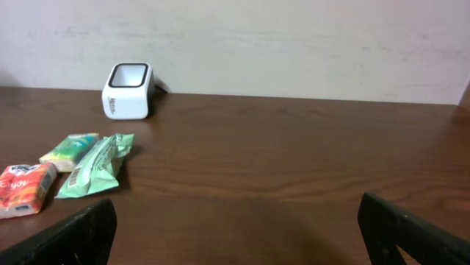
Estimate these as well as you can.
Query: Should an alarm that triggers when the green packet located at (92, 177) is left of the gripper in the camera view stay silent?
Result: No.
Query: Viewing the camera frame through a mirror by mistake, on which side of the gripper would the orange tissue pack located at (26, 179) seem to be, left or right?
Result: Right.
